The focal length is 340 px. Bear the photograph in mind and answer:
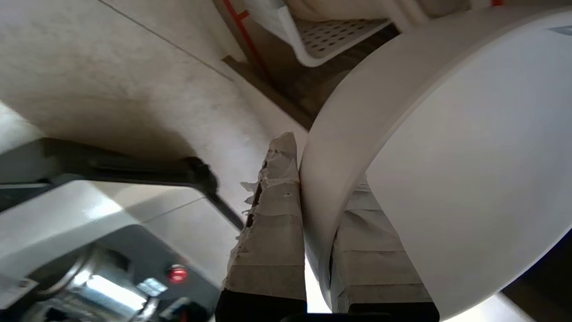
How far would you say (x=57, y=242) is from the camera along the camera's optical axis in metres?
0.419

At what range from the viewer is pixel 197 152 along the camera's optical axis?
726 millimetres

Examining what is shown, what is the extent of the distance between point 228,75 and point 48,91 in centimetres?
30.8

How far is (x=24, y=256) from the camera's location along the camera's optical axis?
0.407 metres

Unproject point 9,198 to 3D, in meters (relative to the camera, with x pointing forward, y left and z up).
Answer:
(0.398, 0.332, -0.045)

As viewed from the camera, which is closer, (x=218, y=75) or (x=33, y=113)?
(x=33, y=113)

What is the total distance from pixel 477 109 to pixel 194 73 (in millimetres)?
594

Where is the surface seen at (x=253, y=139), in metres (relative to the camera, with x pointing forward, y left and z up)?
(0.777, 0.074, 0.050)

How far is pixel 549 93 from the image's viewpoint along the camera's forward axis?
4.47 inches

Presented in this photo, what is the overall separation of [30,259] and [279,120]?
14.41 inches

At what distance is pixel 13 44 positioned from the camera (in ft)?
1.650

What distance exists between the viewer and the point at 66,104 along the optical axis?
0.570 metres

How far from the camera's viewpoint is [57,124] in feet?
1.892

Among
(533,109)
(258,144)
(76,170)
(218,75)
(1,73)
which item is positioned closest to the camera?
(533,109)

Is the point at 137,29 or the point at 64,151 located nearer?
the point at 64,151

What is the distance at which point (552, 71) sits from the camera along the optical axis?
10.6cm

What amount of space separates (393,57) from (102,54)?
0.597 metres

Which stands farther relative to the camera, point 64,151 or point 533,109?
point 64,151

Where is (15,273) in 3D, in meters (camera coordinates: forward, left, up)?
(0.410, 0.337, -0.139)

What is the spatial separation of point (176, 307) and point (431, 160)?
59.5 centimetres

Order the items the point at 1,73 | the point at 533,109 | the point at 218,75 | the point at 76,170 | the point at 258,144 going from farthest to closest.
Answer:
the point at 258,144
the point at 218,75
the point at 1,73
the point at 76,170
the point at 533,109

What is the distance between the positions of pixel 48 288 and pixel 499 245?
1.933 feet

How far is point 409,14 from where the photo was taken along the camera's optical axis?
300 mm
